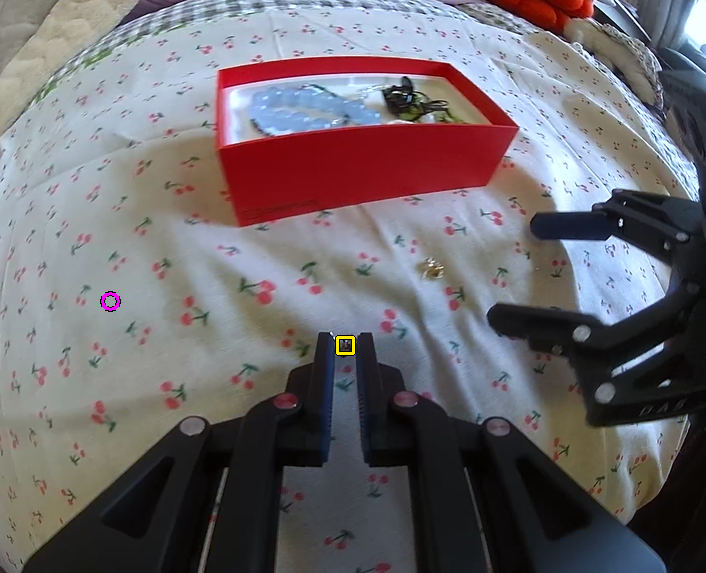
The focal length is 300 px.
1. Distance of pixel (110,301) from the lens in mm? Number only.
124
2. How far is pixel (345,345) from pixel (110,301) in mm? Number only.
128
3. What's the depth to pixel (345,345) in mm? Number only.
140
